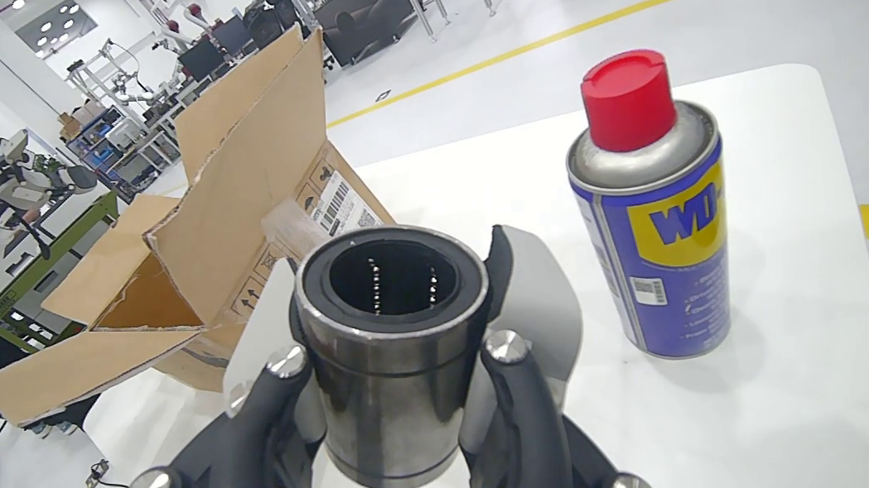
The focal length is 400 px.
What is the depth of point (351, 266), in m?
0.11
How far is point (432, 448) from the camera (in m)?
0.11
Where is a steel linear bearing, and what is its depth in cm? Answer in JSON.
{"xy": [389, 370], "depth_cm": 9.1}
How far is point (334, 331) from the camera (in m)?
0.09
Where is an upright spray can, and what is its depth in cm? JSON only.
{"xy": [654, 232], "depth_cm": 17.7}
